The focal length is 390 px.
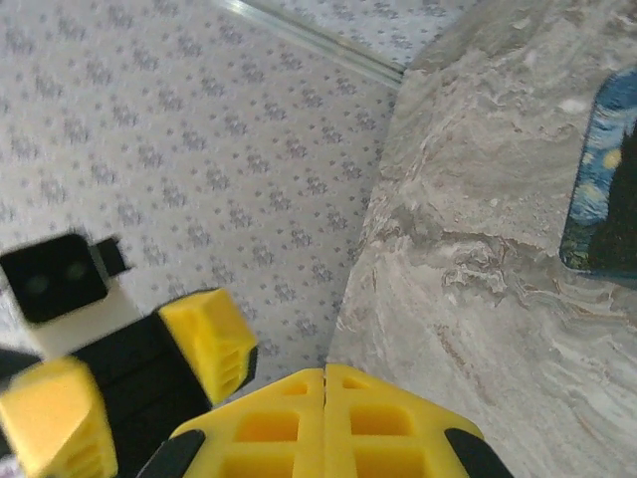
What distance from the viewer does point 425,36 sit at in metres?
0.744

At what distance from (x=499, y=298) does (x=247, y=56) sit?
2.237ft

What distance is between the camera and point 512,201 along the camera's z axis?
396 millimetres

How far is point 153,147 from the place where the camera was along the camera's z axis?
2.411 ft

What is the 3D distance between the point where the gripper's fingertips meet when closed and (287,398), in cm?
2.1

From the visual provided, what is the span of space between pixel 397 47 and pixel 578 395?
73.4 centimetres

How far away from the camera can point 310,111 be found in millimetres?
825

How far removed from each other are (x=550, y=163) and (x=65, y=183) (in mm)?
750

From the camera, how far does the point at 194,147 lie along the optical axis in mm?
756

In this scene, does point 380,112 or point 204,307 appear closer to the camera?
point 204,307

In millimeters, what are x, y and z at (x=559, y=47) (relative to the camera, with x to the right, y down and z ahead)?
(248, -199, 397)

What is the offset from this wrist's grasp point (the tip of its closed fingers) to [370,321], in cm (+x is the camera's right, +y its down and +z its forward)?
(7.9, 9.3, 51.7)

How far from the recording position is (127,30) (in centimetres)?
73.0

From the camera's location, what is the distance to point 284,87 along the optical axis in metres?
0.811

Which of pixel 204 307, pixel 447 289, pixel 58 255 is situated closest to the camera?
pixel 204 307

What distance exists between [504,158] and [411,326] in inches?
9.05

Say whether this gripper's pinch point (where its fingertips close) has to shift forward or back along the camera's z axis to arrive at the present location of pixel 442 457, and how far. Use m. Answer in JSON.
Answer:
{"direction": "back", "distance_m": 0.037}

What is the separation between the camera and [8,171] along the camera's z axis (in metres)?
0.666

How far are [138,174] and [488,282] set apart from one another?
2.070 ft

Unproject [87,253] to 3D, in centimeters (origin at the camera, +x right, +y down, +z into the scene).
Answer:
(-12.8, 0.8, 21.2)

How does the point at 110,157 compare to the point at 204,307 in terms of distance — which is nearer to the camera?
the point at 204,307

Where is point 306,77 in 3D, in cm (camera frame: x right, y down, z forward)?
(-2.9, -34.6, 82.5)

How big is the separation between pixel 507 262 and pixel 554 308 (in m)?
0.073

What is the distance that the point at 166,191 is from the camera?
738mm

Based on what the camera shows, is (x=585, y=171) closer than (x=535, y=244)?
Yes

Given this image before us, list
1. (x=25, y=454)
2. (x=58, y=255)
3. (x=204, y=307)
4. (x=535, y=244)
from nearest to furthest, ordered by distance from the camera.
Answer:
(x=25, y=454) → (x=204, y=307) → (x=58, y=255) → (x=535, y=244)

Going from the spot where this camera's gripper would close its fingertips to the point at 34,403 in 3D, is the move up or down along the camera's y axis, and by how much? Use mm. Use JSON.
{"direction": "down", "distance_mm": 20}
